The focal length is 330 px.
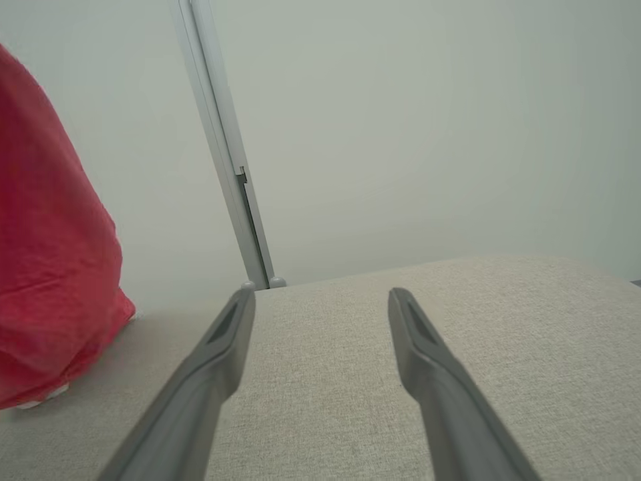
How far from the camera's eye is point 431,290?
0.371m

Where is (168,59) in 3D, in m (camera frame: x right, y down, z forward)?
(-0.280, -0.332, 0.623)

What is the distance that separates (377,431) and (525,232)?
0.714 meters

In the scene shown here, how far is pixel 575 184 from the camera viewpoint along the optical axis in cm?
71.6

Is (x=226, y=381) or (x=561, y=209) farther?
(x=561, y=209)

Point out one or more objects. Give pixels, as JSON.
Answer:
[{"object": "garment", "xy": [16, 234]}]

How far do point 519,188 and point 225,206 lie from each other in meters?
0.634

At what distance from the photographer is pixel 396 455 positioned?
0.605 feet

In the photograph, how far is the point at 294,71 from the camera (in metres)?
0.637

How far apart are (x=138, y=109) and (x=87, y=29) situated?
0.151 m

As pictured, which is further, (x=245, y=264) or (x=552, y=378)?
(x=245, y=264)

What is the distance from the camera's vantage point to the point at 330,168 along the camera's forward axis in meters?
0.695

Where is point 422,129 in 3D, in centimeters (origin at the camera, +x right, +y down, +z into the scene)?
(20.4, -22.0, 67.5)

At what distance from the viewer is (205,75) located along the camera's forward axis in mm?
639

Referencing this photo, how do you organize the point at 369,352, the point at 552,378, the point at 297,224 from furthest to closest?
the point at 297,224 > the point at 369,352 > the point at 552,378

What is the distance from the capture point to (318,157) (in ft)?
2.258

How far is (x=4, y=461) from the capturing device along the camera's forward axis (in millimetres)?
220

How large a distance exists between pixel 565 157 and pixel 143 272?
95.9cm
